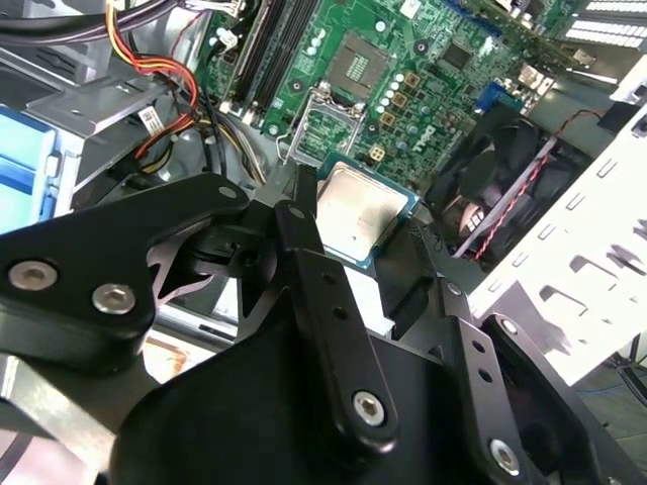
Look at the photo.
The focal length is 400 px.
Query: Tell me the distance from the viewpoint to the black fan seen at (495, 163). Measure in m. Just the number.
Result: 0.261
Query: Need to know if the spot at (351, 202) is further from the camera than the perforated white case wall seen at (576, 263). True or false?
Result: false
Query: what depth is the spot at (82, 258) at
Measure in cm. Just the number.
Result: 7.0
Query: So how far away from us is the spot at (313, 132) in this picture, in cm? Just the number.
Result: 35.7
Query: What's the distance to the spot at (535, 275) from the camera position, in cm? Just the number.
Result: 44.7
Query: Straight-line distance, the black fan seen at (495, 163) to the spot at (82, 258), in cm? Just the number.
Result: 25.2
